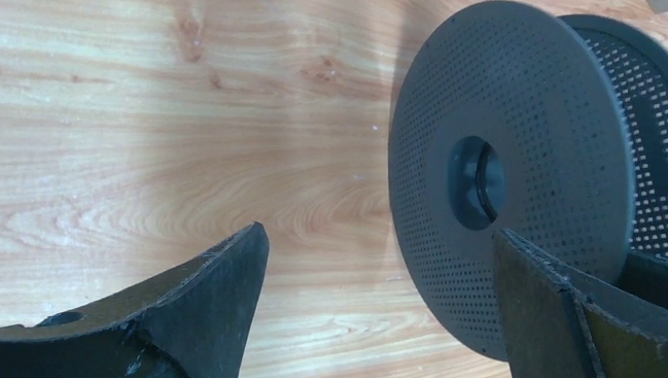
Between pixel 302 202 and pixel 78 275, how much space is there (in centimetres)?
14.0

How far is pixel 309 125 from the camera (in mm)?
317

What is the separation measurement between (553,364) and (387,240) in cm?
25.6

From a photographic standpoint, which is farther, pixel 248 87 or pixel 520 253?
pixel 248 87

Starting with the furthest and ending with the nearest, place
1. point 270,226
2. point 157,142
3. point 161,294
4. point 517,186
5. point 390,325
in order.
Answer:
point 390,325 > point 270,226 > point 157,142 > point 517,186 > point 161,294

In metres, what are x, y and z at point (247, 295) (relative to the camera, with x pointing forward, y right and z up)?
(0.132, -0.025, -0.031)

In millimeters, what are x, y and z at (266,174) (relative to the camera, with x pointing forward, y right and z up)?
(309, -45, 10)

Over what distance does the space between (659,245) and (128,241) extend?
0.973 ft

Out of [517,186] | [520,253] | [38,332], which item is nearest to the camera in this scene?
[38,332]

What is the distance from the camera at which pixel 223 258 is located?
0.113m

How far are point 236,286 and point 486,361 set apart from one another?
0.346m

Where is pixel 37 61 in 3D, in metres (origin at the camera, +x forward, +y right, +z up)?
(0.260, -0.162, 0.070)

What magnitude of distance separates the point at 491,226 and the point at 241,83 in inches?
7.18

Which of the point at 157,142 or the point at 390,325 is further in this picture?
the point at 390,325

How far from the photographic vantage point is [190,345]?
93 mm

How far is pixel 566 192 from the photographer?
18.5 centimetres

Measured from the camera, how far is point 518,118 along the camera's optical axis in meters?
0.208

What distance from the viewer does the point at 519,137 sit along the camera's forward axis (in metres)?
0.208

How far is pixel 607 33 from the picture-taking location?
0.722ft

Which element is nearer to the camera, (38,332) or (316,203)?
(38,332)

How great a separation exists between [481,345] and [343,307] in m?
0.120

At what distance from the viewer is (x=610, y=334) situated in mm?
69

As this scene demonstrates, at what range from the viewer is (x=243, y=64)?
29.8 centimetres
